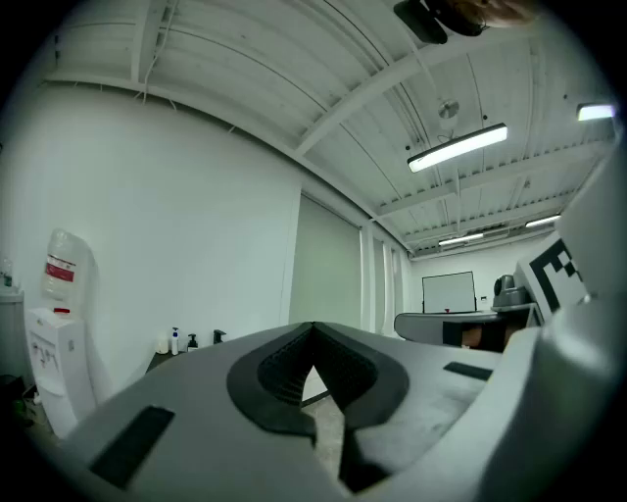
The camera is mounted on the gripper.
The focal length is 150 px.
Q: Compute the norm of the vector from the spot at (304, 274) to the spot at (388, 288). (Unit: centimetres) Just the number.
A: 244.3
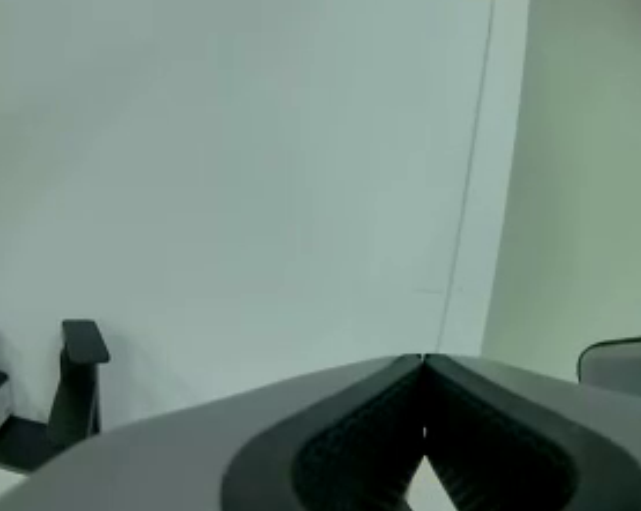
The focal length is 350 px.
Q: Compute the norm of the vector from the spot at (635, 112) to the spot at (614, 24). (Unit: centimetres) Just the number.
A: 34.4
